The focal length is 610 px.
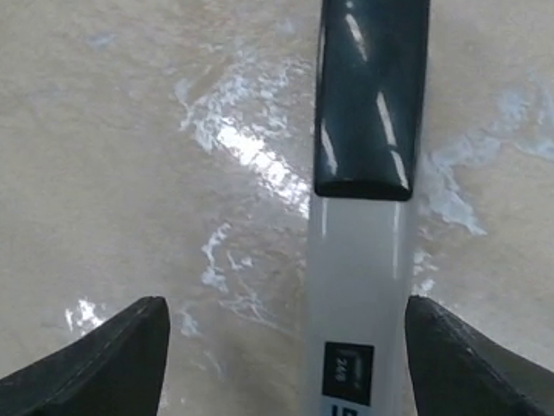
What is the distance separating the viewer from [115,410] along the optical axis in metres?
0.106

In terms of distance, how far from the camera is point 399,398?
0.582 feet

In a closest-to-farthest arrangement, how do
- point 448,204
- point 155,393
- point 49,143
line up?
point 155,393 → point 448,204 → point 49,143

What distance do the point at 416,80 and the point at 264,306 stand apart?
0.301ft

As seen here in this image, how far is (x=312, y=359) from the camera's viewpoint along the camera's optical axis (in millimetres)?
157

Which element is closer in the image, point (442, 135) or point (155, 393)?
point (155, 393)

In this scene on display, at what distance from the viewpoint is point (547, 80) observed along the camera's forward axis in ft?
0.659

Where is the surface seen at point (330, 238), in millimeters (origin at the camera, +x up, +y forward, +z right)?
(-8, 155, 14)

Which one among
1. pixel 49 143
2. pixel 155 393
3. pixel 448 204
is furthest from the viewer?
pixel 49 143

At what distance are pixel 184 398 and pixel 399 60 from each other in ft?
0.421

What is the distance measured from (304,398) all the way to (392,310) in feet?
0.109

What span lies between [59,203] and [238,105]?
7.3 centimetres

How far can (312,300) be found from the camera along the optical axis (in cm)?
15.7

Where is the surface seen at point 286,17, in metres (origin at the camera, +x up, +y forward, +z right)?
(0.067, 0.216, 0.003)

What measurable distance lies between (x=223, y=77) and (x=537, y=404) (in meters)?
0.164

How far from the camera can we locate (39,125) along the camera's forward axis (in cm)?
22.3

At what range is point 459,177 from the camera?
0.200 metres

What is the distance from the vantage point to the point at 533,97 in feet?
0.658

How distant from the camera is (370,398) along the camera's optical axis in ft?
0.509

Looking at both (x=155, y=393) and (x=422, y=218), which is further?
(x=422, y=218)

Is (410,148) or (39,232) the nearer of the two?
(410,148)

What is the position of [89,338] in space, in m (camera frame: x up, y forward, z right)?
(-0.024, 0.112, -0.035)

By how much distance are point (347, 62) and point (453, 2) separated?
0.268 feet
